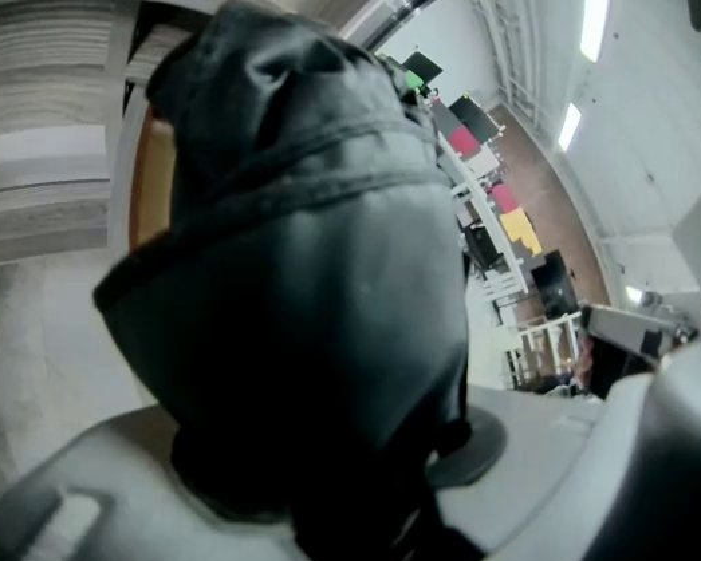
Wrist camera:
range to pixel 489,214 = 178 cm.
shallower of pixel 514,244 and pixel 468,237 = Pixel 514,244.
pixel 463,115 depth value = 177 cm.
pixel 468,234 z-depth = 215 cm.
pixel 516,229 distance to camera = 164 cm.
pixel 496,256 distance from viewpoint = 205 cm.
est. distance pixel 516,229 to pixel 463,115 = 141 cm.
